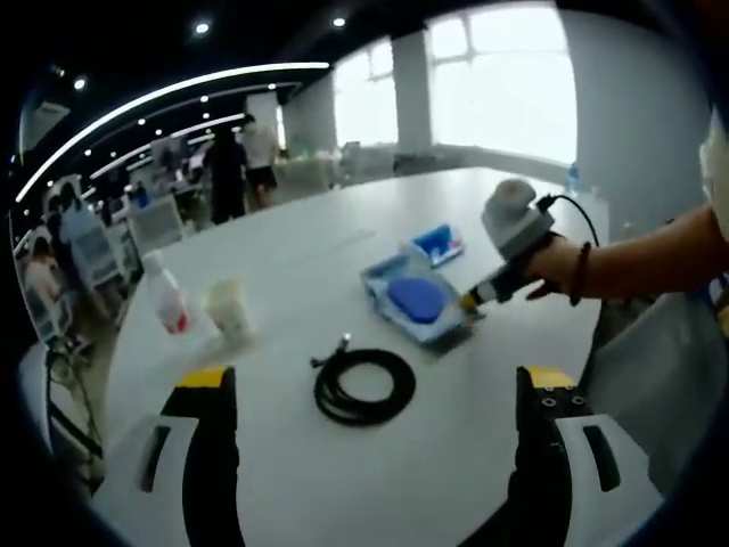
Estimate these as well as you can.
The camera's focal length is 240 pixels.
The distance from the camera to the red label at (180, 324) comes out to 242 millimeters.
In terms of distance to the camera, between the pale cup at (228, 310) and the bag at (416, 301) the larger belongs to the bag.
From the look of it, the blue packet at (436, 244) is 512 millimeters from the camera.
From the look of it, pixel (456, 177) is 1389 millimeters from the camera.
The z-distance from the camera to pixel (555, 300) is 343 millimeters.
